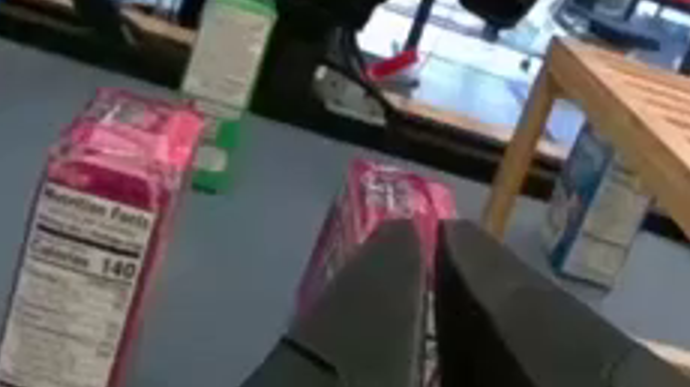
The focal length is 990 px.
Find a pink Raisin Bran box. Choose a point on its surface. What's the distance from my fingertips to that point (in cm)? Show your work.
Where the fingertips would meet: at (445, 287), depth: about 10.9 cm
Pink Raisin Bran box: at (109, 190), depth: about 29.0 cm
Ahead = object depth - fingertip depth = 29.0 - 10.9 = 18.1 cm
Right of the fingertips: about -8.1 cm
Down from the fingertips: about 0.2 cm
Distance = sqrt(ahead^2 + right^2 + down^2) = sqrt(18.1^2 + (-8.1)^2 + 0.2^2) = 19.8 cm
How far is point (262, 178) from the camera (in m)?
0.651
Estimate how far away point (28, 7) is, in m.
0.771
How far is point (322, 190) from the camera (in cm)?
66.2
